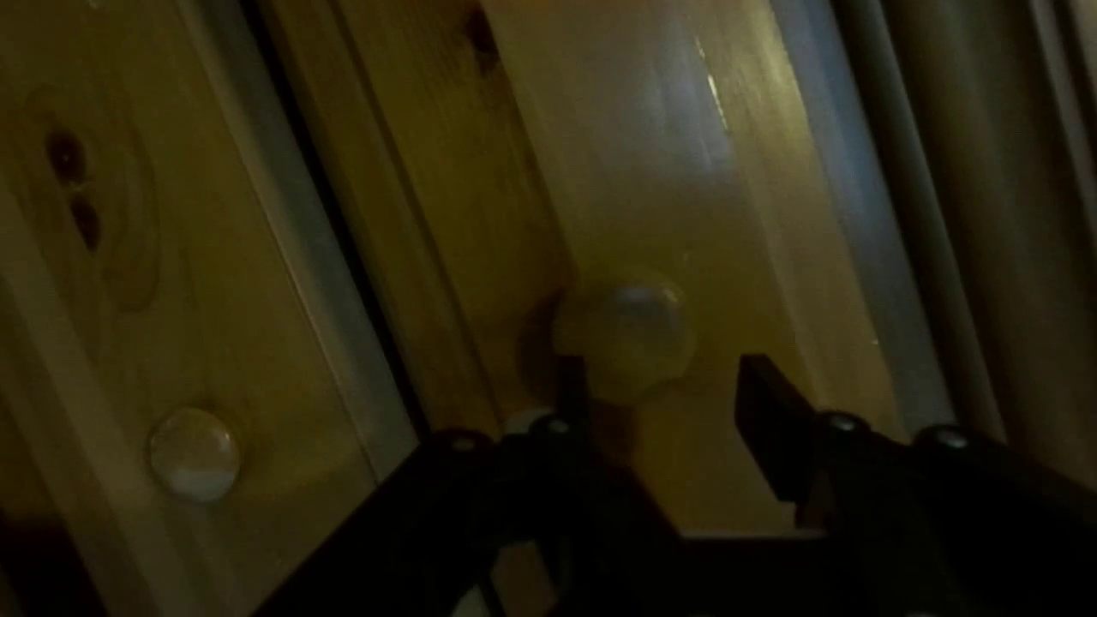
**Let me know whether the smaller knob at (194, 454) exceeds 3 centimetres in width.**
Yes.

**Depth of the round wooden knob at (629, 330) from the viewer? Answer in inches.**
Approximately 7.0 inches.

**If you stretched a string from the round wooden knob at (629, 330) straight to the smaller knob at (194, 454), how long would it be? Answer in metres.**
Approximately 0.218 metres.

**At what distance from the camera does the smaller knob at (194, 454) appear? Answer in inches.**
Approximately 11.1 inches.

